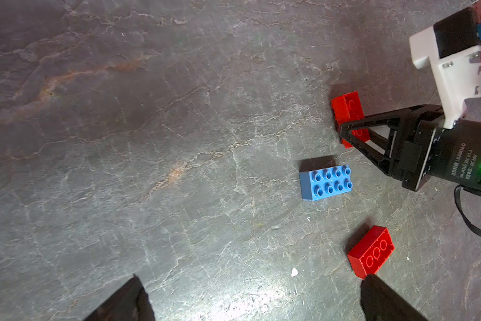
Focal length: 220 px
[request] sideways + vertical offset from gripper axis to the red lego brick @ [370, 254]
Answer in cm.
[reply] right 15.0 centimetres; down 13.9 centimetres
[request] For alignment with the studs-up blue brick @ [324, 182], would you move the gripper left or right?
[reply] right
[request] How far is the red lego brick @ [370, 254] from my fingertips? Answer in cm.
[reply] about 24.8 centimetres
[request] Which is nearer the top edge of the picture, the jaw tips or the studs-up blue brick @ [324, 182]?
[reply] the studs-up blue brick @ [324, 182]
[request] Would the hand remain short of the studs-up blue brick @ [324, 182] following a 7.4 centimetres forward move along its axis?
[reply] yes
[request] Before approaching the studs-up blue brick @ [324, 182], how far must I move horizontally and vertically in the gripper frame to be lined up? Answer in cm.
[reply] right 8.4 centimetres; down 5.1 centimetres
